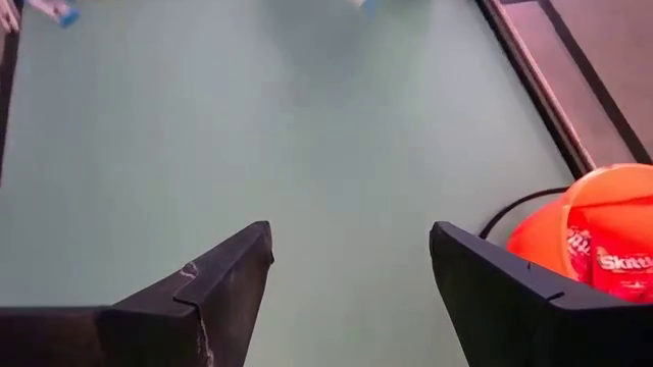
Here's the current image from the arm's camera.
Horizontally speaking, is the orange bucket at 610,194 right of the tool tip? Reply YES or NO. YES
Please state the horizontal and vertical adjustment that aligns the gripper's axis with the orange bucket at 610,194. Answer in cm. The gripper should go 27.9 centimeters to the right and 7.1 centimeters down.
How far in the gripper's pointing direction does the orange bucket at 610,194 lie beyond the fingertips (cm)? Around 21.4 centimeters to go.
